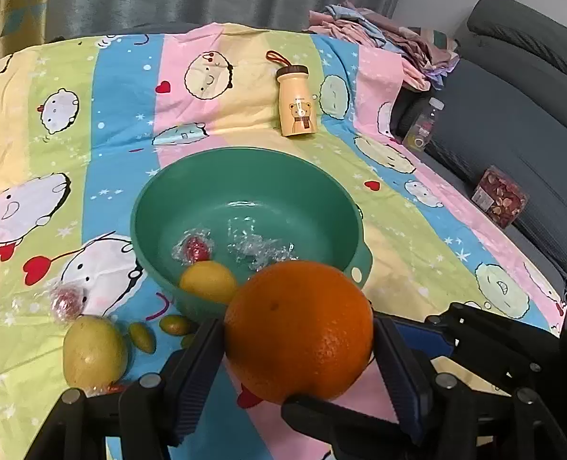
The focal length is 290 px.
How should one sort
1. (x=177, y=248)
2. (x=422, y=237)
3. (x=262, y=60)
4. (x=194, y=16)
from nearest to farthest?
1. (x=177, y=248)
2. (x=422, y=237)
3. (x=262, y=60)
4. (x=194, y=16)

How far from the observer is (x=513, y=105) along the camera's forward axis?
0.57 m

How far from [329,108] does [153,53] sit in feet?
1.30

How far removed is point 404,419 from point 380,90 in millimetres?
741

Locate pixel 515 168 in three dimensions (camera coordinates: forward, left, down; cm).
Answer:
(53.9, -56.5, -16.4)

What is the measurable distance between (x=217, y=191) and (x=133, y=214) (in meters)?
0.12

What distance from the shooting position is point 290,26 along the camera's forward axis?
93.0cm

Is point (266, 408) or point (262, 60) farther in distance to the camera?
point (262, 60)

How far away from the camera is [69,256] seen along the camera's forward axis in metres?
0.26

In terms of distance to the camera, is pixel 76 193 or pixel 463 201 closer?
pixel 76 193

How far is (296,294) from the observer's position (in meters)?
0.11

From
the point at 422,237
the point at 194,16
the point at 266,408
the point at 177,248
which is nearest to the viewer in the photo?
the point at 266,408

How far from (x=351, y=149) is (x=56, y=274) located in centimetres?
54.9

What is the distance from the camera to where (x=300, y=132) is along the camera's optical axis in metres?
0.51

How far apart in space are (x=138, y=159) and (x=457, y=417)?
0.48 meters

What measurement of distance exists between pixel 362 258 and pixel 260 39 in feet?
1.66

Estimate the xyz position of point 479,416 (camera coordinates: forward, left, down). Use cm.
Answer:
(5.5, -5.4, 5.2)

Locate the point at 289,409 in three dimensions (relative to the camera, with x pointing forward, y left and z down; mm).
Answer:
(85, -1, 61)

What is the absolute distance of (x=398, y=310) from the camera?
0.28 meters

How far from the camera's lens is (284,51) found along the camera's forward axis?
0.52 metres

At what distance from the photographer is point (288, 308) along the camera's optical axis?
0.10m

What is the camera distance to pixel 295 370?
94 mm

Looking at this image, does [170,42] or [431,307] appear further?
[170,42]
